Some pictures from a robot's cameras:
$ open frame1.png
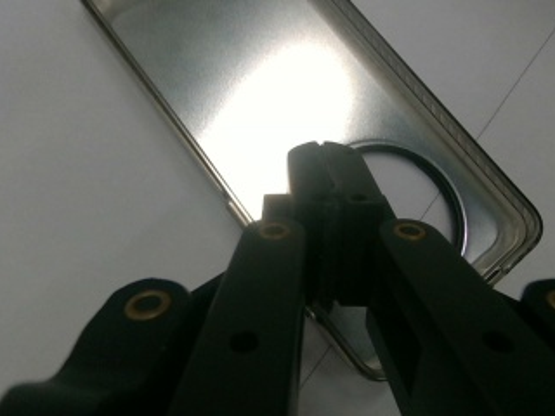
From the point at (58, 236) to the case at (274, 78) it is 9 centimetres.
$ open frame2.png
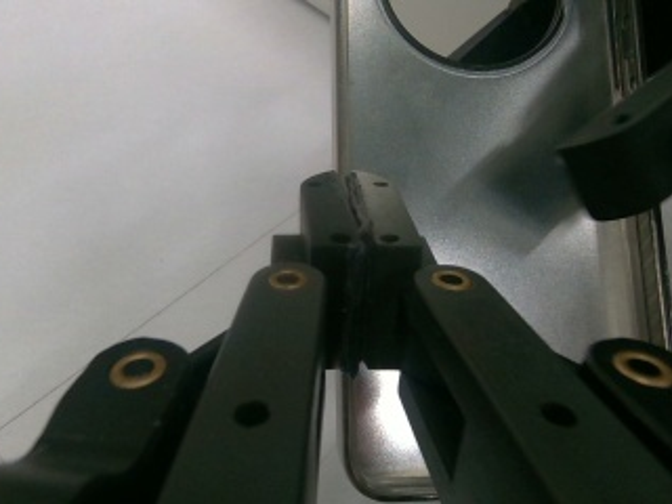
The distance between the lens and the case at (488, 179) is 14 centimetres.
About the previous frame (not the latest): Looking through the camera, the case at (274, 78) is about 14 centimetres away.
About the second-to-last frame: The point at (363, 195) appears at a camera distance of 9 centimetres.
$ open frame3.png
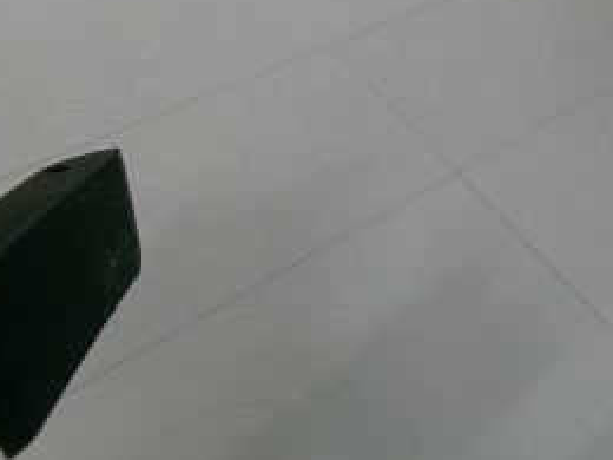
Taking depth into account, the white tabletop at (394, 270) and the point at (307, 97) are 9 centimetres apart.
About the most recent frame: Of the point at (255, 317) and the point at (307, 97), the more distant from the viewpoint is the point at (307, 97).
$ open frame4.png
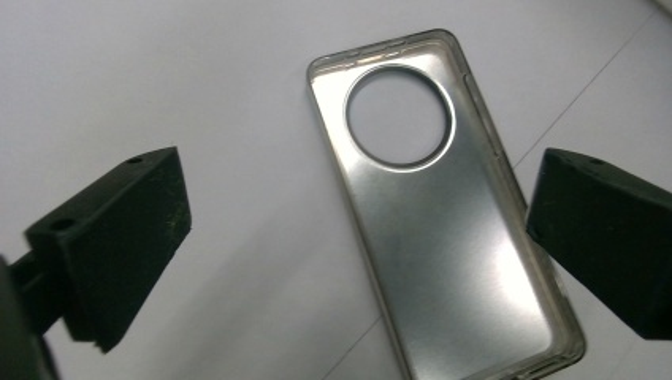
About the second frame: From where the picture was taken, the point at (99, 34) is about 30 centimetres away.
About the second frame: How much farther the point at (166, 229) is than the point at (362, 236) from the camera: 13 centimetres.
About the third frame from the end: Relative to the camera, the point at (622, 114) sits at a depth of 9 centimetres.
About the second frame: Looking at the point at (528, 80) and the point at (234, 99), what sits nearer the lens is the point at (528, 80).
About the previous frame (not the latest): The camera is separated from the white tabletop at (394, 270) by 18 centimetres.
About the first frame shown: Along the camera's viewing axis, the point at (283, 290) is 6 centimetres out.
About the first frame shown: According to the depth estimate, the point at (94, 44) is 13 centimetres from the camera.
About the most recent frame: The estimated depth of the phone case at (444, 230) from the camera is 16 centimetres.
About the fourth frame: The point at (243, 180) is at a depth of 16 centimetres.
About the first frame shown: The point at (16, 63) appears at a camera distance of 13 centimetres.
